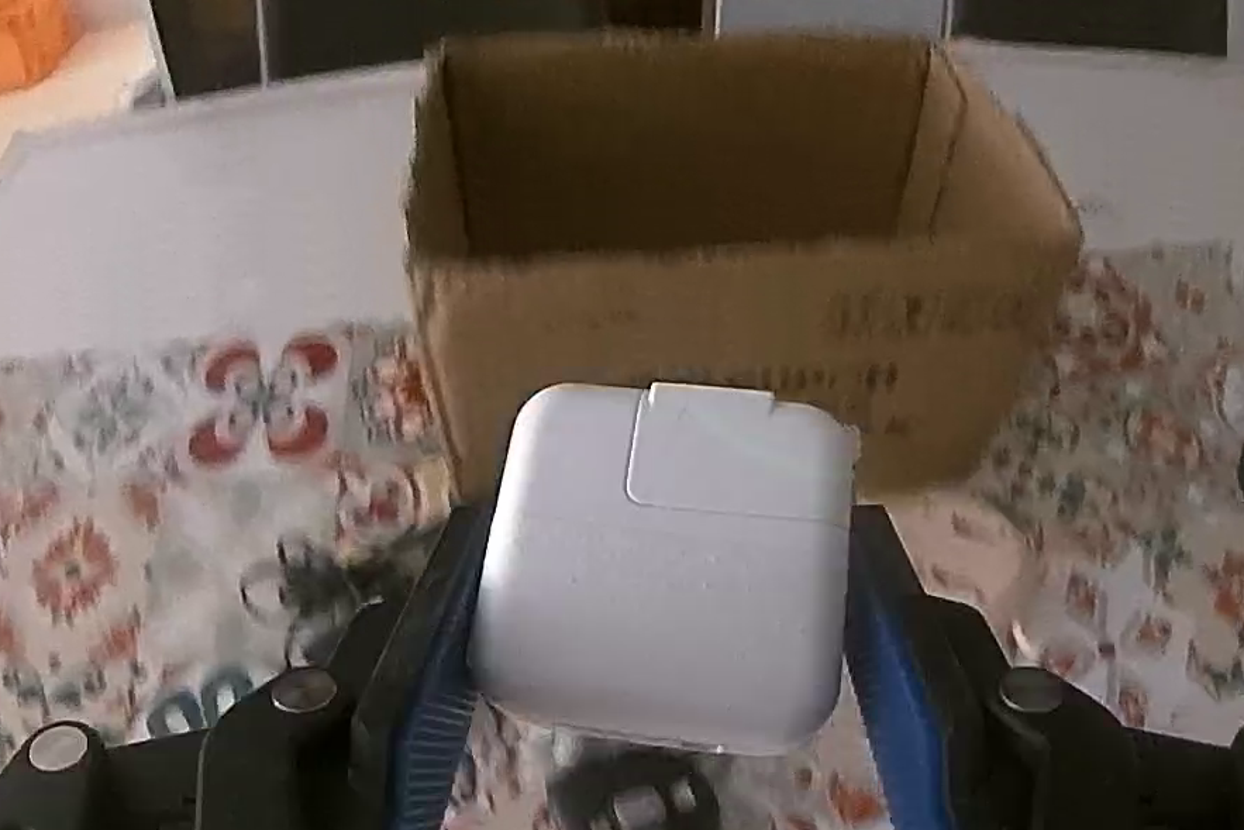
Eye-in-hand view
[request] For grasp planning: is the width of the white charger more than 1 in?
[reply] yes
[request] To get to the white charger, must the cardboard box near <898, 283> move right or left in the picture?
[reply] left
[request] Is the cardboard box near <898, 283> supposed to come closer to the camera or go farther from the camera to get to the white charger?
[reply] closer
